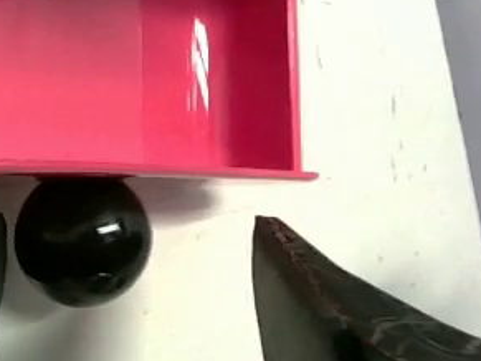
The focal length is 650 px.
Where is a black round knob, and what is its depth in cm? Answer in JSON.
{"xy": [83, 229], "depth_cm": 13.7}
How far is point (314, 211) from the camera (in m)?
0.296
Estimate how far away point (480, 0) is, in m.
0.568
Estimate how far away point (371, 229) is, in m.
0.346
